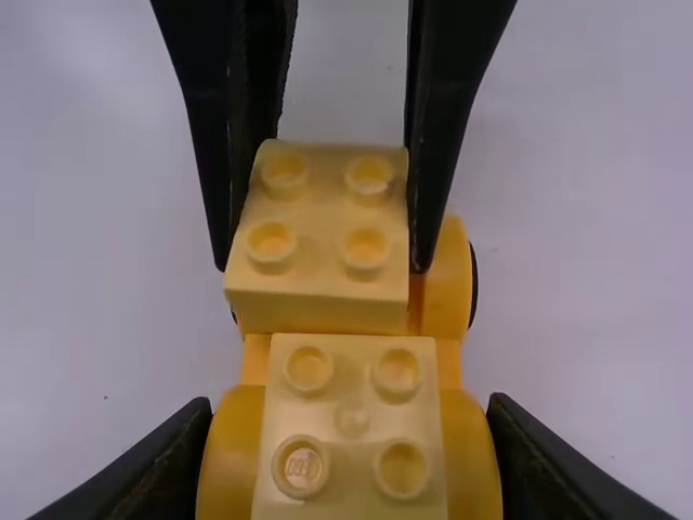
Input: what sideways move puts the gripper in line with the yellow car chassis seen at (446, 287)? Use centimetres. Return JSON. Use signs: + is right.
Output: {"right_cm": 2.2}
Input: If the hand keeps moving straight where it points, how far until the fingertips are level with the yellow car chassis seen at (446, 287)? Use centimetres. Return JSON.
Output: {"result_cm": 1.6}
